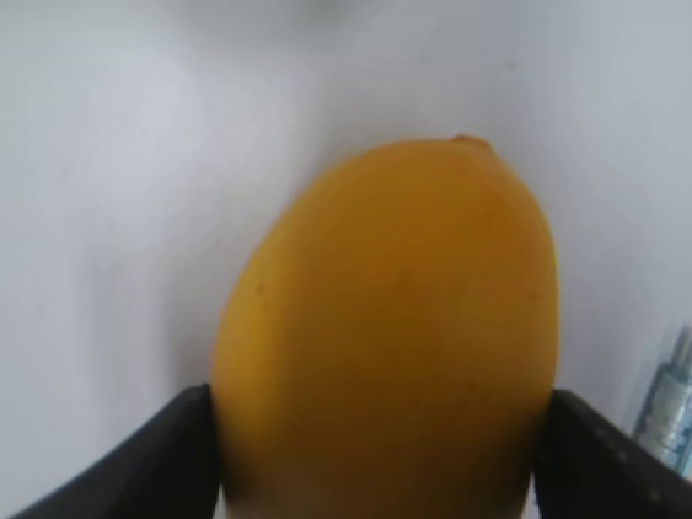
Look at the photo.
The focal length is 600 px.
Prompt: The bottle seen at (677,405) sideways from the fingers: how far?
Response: 2.9 inches to the right

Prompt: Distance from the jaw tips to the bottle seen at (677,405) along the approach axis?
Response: 1.1 inches

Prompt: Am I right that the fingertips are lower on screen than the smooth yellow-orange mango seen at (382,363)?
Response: yes

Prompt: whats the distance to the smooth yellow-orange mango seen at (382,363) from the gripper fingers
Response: 1.1 inches

